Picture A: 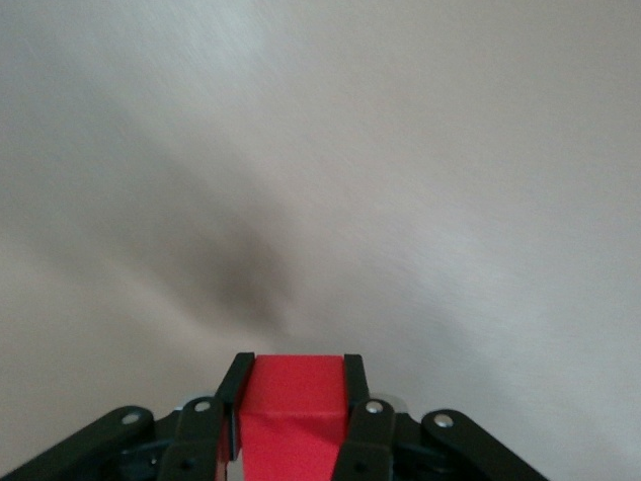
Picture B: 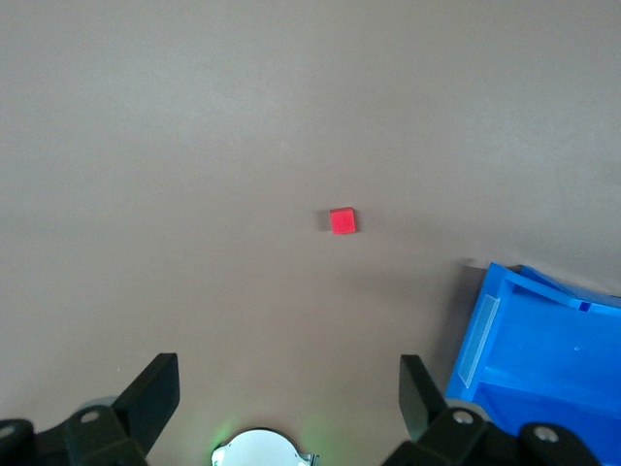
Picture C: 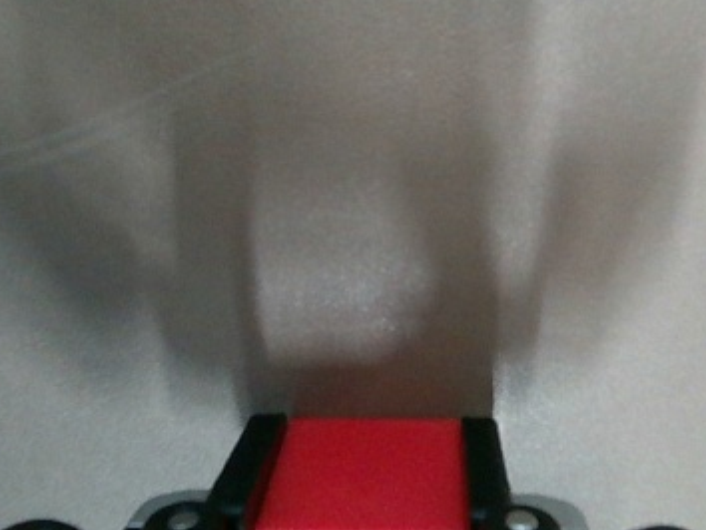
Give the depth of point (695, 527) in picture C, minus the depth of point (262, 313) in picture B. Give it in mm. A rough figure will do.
-472
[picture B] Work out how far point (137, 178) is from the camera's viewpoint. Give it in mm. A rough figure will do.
612
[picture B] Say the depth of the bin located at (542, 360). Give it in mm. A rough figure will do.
639
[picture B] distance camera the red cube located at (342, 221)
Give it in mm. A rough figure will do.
596
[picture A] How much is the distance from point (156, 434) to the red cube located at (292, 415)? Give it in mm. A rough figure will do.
39
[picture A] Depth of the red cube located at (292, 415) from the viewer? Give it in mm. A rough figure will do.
118
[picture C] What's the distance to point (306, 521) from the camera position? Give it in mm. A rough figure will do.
125
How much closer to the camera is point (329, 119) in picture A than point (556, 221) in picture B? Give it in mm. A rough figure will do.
410
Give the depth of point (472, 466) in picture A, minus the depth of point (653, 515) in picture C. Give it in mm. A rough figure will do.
-85
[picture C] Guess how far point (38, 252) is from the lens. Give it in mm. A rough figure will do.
155
